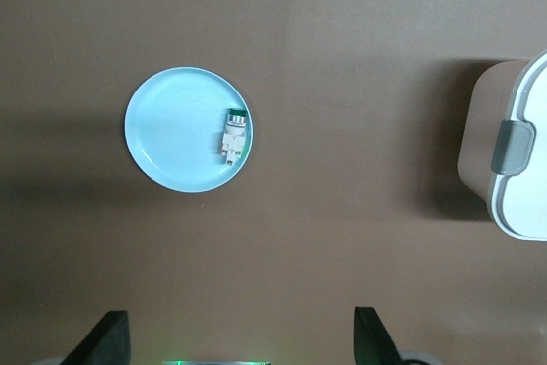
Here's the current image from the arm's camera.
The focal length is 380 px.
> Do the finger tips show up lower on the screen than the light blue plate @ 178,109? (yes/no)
Yes.
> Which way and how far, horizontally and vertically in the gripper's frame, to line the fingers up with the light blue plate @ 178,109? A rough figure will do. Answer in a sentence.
The gripper should go 0.12 m to the left and 0.12 m up.
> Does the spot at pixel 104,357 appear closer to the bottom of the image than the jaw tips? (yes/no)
Yes.
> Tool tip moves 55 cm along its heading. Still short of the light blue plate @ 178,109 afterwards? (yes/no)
No
